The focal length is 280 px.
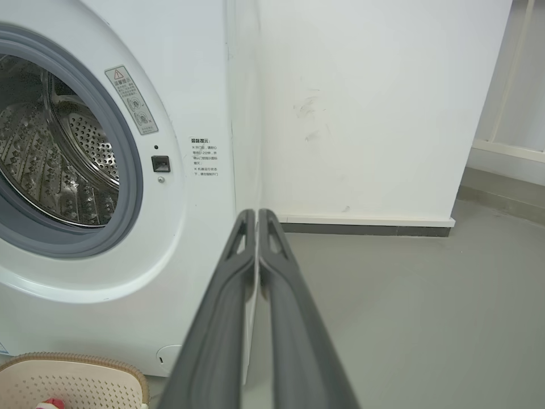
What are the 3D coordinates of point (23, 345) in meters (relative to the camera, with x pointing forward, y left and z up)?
(0.538, 0.524, -0.299)

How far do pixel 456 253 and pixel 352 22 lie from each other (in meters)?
0.827

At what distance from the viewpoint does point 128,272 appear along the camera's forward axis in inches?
17.76

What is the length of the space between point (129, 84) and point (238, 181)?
175 millimetres

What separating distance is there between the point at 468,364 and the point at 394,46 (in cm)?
83.7

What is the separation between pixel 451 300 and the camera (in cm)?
81.1

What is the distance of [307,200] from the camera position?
3.462 ft

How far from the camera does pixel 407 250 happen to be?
3.333 feet

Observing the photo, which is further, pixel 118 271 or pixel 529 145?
pixel 529 145

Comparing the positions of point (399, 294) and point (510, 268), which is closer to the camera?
point (399, 294)

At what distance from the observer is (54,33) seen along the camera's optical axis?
0.290m

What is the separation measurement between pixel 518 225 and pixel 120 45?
1.475 meters

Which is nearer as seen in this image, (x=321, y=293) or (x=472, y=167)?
(x=321, y=293)

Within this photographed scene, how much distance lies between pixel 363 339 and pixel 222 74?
674mm

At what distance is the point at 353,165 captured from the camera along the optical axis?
98.3 cm

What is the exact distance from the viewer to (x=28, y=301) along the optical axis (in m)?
0.471

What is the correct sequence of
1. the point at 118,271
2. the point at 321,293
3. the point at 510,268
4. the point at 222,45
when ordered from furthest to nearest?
the point at 510,268, the point at 321,293, the point at 118,271, the point at 222,45

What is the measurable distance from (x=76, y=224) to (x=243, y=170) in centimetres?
36.8

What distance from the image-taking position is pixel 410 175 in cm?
98.7

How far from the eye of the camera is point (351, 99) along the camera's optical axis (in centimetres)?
88.8

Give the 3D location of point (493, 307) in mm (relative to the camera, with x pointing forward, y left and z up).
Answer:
(789, -604, -281)

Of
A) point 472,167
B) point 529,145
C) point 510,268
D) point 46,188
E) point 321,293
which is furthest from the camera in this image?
point 472,167

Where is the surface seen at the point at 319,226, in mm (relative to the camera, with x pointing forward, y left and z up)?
(1092, -178, -83)
